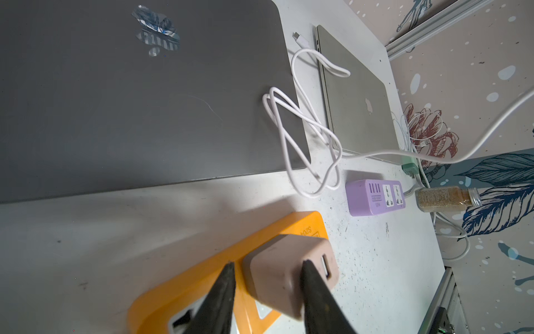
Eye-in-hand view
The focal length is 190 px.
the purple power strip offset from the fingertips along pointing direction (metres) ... 0.162
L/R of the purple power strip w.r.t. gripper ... right
